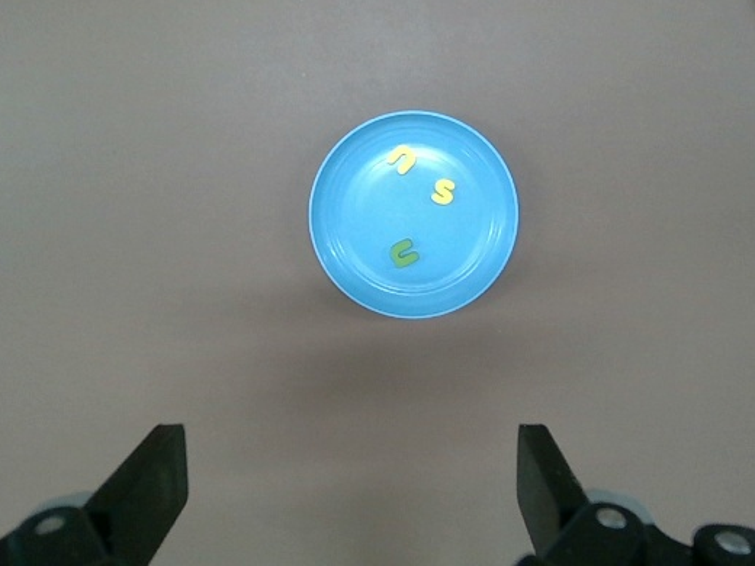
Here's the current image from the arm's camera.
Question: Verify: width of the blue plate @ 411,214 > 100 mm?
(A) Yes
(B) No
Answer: A

